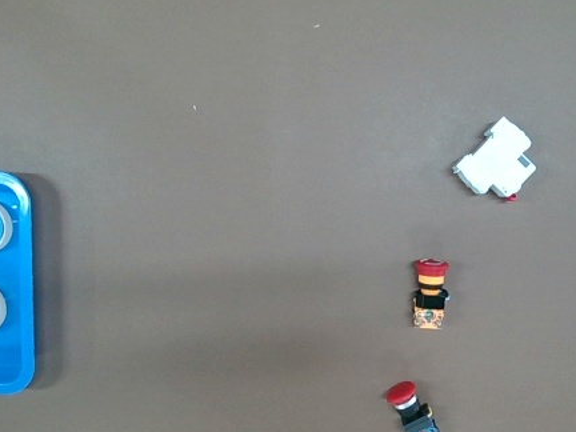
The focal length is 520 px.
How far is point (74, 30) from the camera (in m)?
0.584
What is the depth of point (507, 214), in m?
0.601
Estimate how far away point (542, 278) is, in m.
0.610
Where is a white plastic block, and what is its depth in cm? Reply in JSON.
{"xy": [498, 160], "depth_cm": 56.0}
